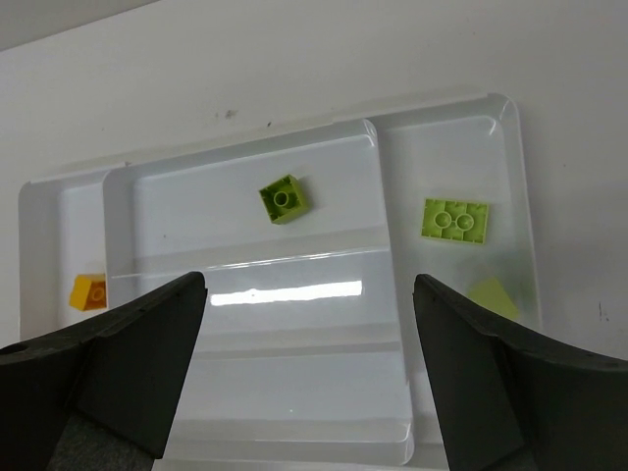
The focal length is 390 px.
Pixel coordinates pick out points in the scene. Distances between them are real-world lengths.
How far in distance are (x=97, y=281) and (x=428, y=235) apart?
31.3 centimetres

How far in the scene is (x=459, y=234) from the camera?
29.3 cm

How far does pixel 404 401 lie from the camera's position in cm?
31.0

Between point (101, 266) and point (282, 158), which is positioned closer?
point (282, 158)

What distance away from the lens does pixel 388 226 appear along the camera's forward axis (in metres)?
0.325

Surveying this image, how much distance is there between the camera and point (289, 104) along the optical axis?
0.361 m

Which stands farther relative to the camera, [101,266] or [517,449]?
[101,266]

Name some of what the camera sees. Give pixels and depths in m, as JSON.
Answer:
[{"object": "green brick", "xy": [284, 199], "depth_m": 0.337}, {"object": "orange brick", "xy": [88, 291], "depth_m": 0.367}]

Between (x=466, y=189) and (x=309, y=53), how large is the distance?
191 mm

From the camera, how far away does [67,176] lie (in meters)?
0.390

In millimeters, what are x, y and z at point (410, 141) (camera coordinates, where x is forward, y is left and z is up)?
(327, -75, 77)

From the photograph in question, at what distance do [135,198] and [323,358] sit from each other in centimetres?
24.8

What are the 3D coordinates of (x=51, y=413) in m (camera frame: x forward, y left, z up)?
(0.067, 0.048, -0.032)

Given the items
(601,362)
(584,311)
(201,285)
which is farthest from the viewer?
(584,311)

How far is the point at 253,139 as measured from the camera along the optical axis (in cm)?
34.3

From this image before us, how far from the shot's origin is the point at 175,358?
120mm

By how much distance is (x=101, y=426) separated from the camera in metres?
0.082

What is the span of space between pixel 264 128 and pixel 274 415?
26.3cm
